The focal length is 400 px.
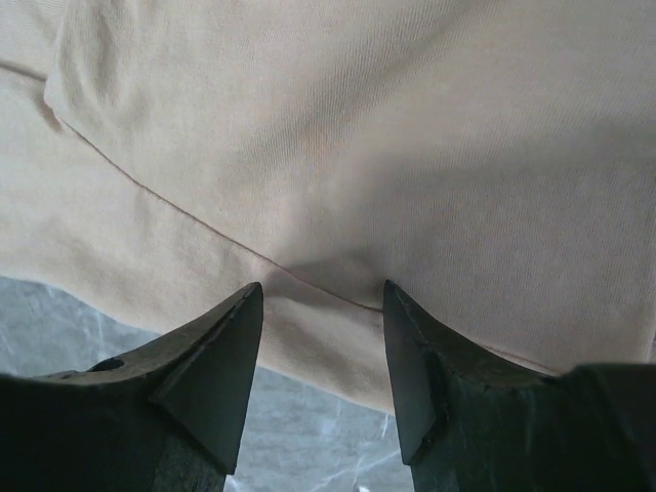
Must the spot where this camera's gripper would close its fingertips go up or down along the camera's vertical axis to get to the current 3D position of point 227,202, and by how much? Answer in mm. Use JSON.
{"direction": "up", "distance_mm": 35}

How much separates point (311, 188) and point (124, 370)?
0.09 metres

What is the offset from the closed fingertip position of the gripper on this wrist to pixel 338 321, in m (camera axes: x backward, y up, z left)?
(-0.016, -0.013, -0.006)

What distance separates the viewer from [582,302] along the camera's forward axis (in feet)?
0.42

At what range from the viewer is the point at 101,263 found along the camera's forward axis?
19.2 centimetres

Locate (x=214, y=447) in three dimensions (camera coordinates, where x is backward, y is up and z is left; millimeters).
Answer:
(-94, -48, 28)

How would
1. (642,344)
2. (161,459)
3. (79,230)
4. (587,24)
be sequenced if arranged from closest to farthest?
(161,459)
(587,24)
(642,344)
(79,230)

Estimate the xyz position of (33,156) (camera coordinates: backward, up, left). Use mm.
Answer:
(-178, 39, 135)

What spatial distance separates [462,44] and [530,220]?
5.6 cm

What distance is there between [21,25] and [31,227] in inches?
3.71

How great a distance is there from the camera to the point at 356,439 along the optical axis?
0.20 metres

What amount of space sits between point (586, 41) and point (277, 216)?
4.28 inches

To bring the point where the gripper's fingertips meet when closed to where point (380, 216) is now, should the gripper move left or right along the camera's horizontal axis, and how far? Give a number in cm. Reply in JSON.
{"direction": "right", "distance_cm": 2.1}

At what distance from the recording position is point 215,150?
0.485ft

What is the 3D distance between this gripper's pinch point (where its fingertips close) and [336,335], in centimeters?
2.9

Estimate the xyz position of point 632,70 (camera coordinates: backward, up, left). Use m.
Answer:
(-0.103, 0.045, -0.076)

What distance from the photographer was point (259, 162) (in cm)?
14.4

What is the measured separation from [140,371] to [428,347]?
57 millimetres

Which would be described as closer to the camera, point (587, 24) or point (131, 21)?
point (587, 24)

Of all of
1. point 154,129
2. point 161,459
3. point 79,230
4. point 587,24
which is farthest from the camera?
point 79,230

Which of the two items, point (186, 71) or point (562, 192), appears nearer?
point (562, 192)

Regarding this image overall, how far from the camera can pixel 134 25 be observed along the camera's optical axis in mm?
138

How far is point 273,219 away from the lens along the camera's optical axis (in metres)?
0.15

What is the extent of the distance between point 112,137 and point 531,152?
15.6cm

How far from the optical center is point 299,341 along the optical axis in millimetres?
175

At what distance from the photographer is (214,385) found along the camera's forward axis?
0.09m

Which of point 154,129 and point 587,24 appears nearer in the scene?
point 587,24
